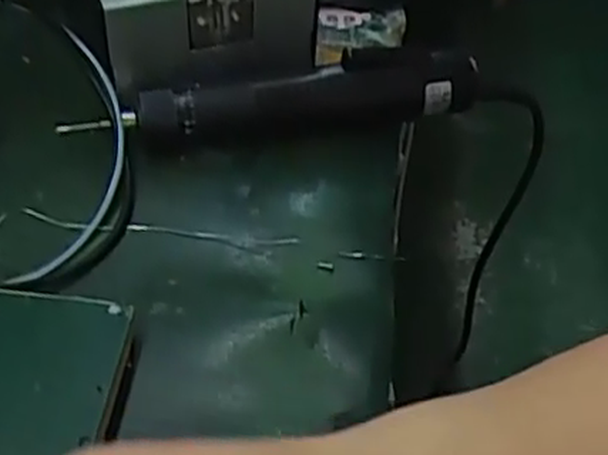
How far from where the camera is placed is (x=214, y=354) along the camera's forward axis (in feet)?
1.258

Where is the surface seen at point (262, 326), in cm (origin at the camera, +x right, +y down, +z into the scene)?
(-1.9, 4.5, 39.1)

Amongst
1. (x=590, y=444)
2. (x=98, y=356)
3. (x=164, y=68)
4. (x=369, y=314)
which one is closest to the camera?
(x=590, y=444)

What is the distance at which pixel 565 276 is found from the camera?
142.7cm

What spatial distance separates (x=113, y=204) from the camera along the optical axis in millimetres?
443

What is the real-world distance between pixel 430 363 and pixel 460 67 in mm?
909

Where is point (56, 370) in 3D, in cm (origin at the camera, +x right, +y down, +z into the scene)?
(-10.1, 5.9, 35.1)

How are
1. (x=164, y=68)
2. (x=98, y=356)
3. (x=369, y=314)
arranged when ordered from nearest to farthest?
(x=98, y=356) < (x=369, y=314) < (x=164, y=68)

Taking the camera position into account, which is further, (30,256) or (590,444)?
(30,256)

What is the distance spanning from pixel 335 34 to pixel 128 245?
23.2cm

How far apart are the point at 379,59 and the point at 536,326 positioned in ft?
3.224

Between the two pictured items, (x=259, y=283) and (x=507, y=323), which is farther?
(x=507, y=323)

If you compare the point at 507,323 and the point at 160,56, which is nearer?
the point at 160,56

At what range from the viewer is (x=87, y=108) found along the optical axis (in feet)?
1.521

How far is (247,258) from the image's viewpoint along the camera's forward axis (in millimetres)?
428

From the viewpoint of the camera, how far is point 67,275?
1.367ft

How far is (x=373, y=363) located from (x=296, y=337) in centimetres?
3.7

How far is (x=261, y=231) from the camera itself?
43.9cm

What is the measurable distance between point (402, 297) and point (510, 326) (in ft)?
0.599

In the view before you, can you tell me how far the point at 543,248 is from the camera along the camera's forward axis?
141.3 cm

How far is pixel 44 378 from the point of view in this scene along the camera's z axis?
348mm

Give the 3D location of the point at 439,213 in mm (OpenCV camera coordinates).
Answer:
(201, -20, 1273)

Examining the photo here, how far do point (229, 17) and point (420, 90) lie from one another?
116mm
